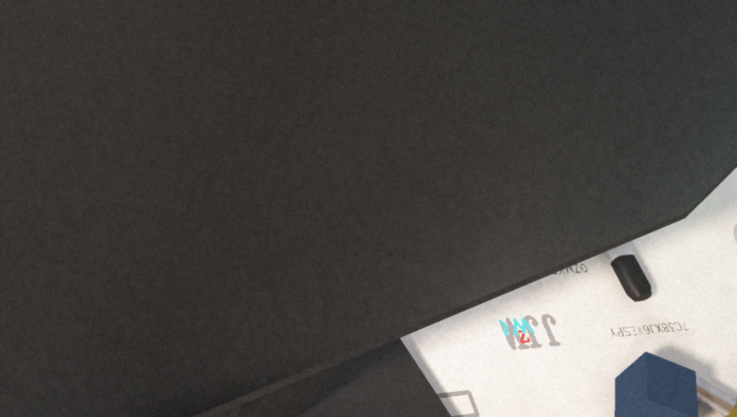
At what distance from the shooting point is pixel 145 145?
0.777ft

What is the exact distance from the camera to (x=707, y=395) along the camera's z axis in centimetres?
66.4

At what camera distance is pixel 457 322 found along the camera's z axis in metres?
0.636

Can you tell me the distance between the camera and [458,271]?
454 mm

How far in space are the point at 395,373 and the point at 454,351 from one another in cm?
5.3

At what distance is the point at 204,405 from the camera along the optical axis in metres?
0.411

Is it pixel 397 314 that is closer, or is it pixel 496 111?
pixel 496 111

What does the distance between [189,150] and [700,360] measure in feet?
1.746

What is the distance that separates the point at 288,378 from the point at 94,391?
0.401 feet

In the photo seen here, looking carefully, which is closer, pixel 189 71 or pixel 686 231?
pixel 189 71

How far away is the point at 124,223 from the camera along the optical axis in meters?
0.260

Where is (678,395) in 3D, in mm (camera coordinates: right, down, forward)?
(184, 111, 620)

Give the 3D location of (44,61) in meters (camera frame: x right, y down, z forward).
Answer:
(-0.060, -0.027, 0.195)

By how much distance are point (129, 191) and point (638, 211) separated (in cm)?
35.8

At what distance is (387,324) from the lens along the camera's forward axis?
0.460 meters

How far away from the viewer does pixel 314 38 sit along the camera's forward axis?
239 millimetres

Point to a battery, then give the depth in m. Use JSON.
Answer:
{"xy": [715, 398], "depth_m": 0.664}
